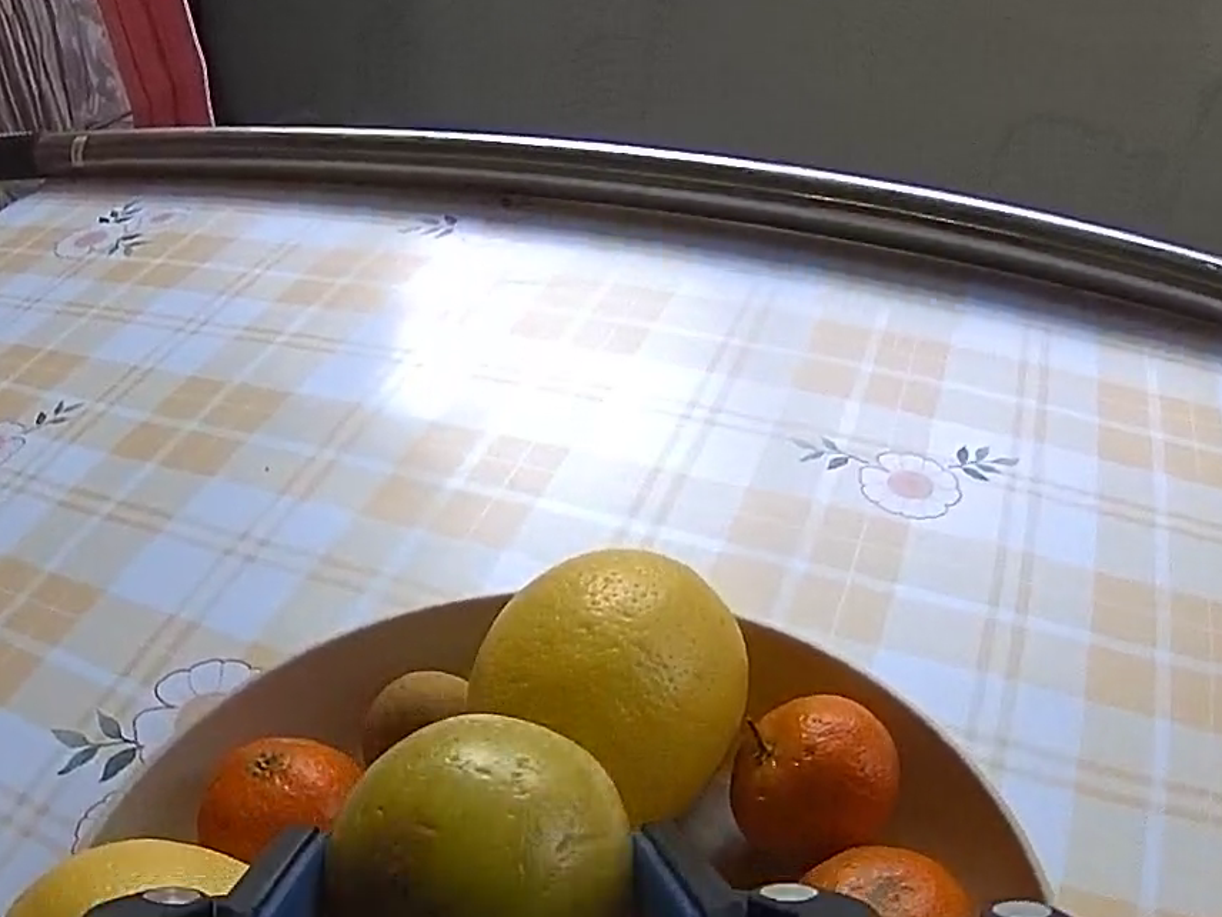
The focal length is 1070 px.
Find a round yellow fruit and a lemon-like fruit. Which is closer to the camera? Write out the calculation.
Round yellow fruit: pixel (483, 843), depth ~ 11.6 cm
Lemon-like fruit: pixel (618, 650), depth ~ 19.8 cm
Comparison: 11.6 < 19.8
Closer: round yellow fruit
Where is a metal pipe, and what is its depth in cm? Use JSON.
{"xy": [895, 217], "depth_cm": 38.4}
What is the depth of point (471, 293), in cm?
40.3
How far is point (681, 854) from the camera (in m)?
0.116
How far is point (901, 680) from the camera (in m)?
0.246
